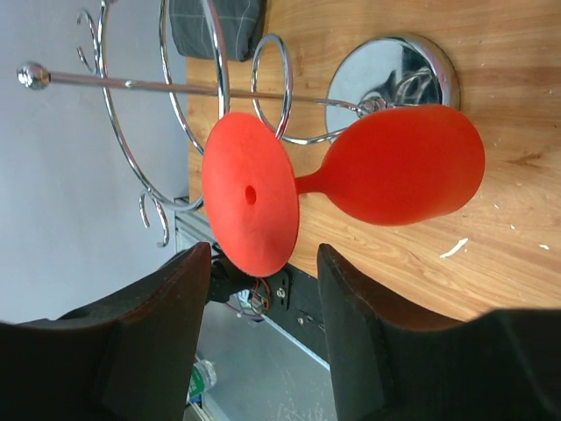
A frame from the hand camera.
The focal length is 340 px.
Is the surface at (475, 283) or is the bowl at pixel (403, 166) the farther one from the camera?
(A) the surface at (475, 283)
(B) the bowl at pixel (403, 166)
A
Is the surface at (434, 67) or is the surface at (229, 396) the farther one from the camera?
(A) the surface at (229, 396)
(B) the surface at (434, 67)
A
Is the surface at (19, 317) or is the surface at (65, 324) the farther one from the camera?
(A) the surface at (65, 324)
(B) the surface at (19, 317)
B
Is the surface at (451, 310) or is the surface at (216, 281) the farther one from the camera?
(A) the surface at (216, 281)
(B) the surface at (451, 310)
A
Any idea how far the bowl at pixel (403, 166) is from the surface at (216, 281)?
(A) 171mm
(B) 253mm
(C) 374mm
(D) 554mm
C
